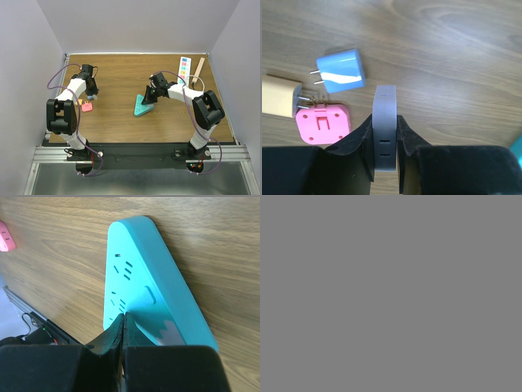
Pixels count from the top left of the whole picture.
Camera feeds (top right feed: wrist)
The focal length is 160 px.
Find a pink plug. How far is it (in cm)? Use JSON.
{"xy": [323, 124], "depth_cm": 20.9}
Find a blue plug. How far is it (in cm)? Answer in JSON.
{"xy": [341, 75], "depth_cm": 17.2}
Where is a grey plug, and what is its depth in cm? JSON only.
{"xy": [384, 102], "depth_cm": 10.9}
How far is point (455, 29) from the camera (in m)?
0.189
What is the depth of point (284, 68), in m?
0.189
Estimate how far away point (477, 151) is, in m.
0.034
